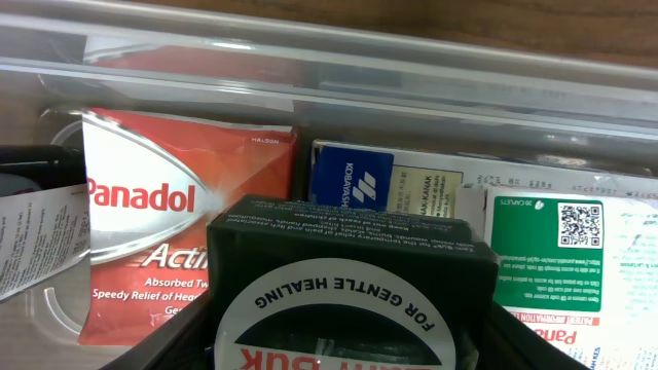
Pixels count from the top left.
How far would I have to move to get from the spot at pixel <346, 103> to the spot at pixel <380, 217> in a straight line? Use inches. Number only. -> 3.0
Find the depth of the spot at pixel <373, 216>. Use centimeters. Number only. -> 8.6
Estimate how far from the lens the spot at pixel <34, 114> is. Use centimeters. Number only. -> 14.1
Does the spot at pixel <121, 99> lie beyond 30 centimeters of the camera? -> No.
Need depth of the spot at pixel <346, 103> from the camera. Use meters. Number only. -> 0.148
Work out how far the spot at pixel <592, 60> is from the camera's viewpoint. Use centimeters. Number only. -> 15.4
